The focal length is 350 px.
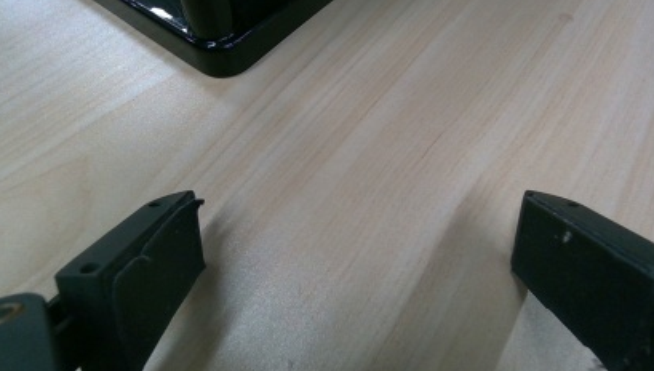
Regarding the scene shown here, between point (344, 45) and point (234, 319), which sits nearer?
point (234, 319)

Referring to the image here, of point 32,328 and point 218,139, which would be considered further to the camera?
point 218,139

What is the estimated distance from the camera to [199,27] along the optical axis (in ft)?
0.388

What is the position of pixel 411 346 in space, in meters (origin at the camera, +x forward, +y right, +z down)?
(0.091, 0.022, 0.042)

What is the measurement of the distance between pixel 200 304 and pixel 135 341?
0.033 metres

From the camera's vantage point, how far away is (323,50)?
0.139 m

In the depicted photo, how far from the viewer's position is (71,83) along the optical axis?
0.129 meters

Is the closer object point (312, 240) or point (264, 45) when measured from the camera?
point (312, 240)

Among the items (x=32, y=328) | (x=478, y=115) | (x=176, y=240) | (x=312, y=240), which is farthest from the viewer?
(x=478, y=115)

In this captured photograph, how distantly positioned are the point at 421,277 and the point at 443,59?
87 mm

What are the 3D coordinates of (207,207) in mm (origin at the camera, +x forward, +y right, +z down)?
(108, -37, 7)

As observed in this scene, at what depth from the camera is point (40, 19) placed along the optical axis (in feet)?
0.477

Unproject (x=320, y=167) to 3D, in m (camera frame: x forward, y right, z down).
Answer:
(0.114, -0.002, -0.006)

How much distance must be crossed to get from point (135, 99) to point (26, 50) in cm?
5.6

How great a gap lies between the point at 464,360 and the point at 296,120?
0.089 metres

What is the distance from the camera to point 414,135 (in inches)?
4.75

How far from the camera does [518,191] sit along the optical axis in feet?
0.365

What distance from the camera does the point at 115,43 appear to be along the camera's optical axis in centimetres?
13.9

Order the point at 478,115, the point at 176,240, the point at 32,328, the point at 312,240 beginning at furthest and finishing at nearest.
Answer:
the point at 478,115 → the point at 312,240 → the point at 176,240 → the point at 32,328

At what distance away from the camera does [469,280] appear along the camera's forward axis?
3.87 inches

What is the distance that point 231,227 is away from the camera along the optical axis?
10.4cm

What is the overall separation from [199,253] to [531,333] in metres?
0.090
